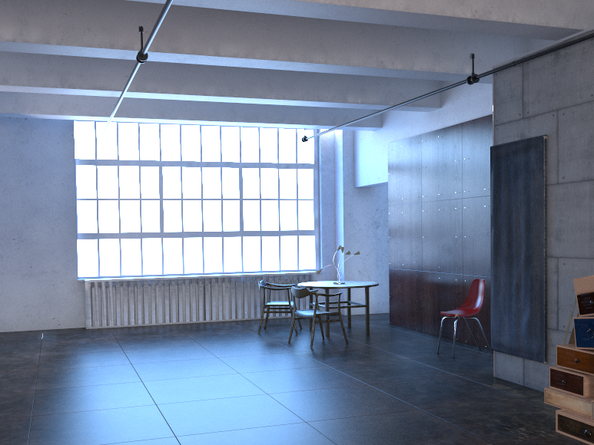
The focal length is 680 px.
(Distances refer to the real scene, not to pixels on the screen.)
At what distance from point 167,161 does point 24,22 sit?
6.12m

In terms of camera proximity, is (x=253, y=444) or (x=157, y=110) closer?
(x=253, y=444)

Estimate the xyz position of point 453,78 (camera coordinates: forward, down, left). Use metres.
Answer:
(8.44, -1.75, -1.91)

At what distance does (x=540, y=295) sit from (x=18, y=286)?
873 cm

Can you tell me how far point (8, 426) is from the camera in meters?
5.63

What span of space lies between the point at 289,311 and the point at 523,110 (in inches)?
206

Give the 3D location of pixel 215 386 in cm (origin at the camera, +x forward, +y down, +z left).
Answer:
(709, 173, 86)

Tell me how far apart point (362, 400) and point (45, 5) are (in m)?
4.86

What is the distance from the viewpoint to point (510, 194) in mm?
7107

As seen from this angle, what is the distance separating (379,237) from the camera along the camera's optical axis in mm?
13516

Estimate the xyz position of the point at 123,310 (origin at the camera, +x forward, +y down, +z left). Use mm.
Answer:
(11987, 1564, 3087)

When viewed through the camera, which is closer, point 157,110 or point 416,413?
point 416,413

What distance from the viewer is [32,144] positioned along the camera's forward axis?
11.8 metres

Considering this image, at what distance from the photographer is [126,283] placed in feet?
39.4

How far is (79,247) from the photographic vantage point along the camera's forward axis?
1208 centimetres

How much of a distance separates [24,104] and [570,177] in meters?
7.79

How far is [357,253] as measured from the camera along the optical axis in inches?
438

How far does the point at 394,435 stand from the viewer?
5262 mm

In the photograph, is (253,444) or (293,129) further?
(293,129)

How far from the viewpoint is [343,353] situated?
898 centimetres

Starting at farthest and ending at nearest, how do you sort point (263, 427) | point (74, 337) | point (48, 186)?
1. point (48, 186)
2. point (74, 337)
3. point (263, 427)

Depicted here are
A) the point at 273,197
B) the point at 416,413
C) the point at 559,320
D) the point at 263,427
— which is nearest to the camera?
the point at 263,427

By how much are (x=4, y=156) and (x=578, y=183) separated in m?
9.28
